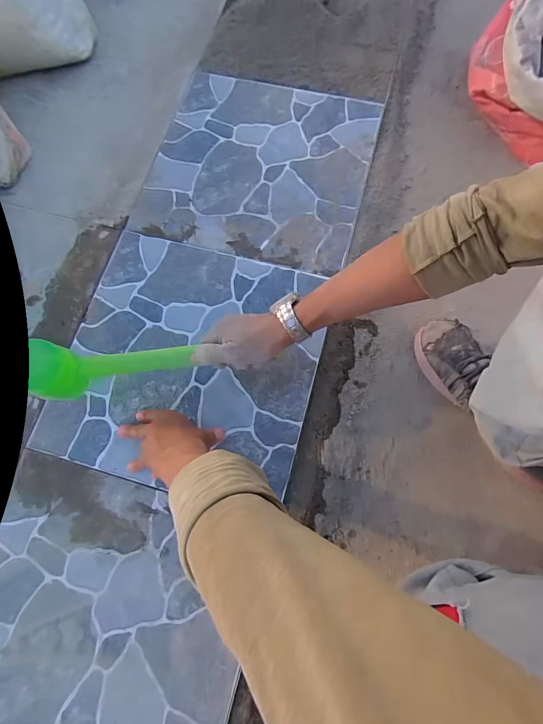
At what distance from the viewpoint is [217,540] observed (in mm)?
213

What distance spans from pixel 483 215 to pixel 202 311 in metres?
0.416

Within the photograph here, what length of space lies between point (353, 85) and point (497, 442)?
2.367ft

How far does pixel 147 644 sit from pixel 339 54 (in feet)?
3.526

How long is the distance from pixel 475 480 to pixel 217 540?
1.583 ft

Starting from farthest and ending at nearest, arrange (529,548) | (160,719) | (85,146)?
(85,146)
(529,548)
(160,719)

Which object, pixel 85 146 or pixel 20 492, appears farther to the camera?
pixel 85 146

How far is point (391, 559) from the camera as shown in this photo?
0.513 meters

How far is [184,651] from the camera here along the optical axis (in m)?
0.467

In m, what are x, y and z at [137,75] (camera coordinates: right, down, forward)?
(-0.274, -0.586, 0.723)

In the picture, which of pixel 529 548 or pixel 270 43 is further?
pixel 270 43

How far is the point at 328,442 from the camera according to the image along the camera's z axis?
0.539 metres

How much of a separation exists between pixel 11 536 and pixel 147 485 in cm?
20.4

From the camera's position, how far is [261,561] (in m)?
0.185

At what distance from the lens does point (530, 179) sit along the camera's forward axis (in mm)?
276

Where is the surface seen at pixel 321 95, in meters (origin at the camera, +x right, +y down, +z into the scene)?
(0.100, -0.532, 0.703)

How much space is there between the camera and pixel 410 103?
70.9 cm

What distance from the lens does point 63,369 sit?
0.410m

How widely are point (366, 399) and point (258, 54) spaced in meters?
0.736

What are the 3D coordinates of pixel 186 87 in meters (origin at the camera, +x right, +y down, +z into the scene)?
(-0.170, -0.552, 0.708)

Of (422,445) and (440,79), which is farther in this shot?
(440,79)

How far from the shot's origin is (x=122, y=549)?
0.502m

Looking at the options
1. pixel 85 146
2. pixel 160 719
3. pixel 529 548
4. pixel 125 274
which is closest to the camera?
pixel 160 719
